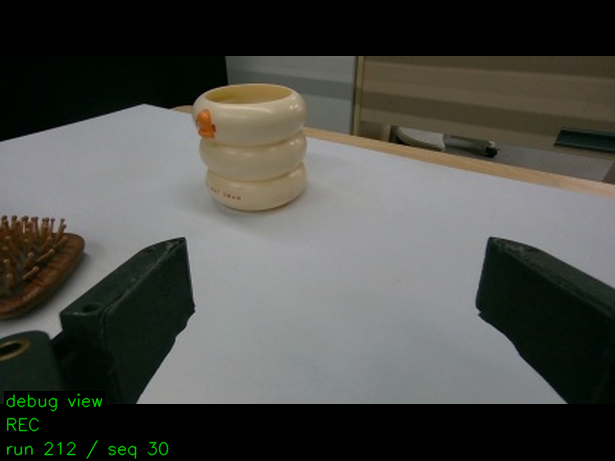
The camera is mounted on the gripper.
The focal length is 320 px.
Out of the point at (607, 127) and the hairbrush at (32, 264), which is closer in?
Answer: hairbrush at (32, 264)
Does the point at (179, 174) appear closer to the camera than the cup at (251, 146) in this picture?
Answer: No.
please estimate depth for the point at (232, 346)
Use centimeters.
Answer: 18.5
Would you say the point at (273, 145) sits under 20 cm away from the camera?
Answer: No.
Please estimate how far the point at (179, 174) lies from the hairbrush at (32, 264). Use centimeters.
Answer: 18.7
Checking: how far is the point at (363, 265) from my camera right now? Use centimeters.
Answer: 24.2
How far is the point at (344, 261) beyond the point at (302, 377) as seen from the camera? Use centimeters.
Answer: 7.7
